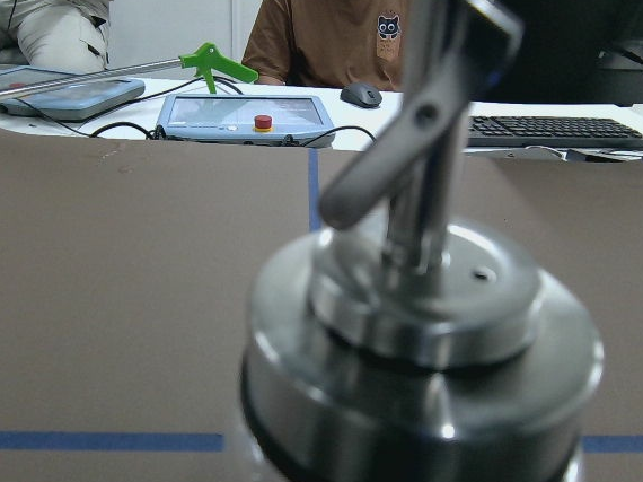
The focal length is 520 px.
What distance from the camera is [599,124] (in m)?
1.057

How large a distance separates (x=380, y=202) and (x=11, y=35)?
1649 mm

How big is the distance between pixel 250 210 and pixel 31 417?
244 mm

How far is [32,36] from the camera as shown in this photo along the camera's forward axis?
1.337 metres

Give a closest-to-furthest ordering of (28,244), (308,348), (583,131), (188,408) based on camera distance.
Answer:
(308,348)
(188,408)
(28,244)
(583,131)

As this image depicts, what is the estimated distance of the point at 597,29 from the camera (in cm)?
66.7

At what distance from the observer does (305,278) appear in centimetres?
15.5

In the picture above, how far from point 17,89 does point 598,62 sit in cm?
89.5

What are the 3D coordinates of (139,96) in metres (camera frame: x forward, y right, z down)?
(1.047, -0.366, -0.290)

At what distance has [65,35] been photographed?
1.293m

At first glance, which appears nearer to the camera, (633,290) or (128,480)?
(128,480)

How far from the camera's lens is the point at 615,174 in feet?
1.934

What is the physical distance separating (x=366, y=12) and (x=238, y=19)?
106.0 centimetres

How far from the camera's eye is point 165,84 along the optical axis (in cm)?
113.6

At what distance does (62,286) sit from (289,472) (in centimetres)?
26.7

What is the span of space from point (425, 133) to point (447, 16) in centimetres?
2.7

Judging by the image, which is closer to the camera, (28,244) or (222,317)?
(222,317)

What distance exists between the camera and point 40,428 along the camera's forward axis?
0.250 meters

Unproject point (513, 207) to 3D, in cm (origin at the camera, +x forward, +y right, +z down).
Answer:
(49.7, 18.4, -3.2)

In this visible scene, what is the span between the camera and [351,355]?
13.5cm

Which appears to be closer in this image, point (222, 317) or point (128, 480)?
point (128, 480)

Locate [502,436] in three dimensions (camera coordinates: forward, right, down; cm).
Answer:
(12.2, 4.2, 4.5)

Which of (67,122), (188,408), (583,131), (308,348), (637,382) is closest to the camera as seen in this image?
(308,348)
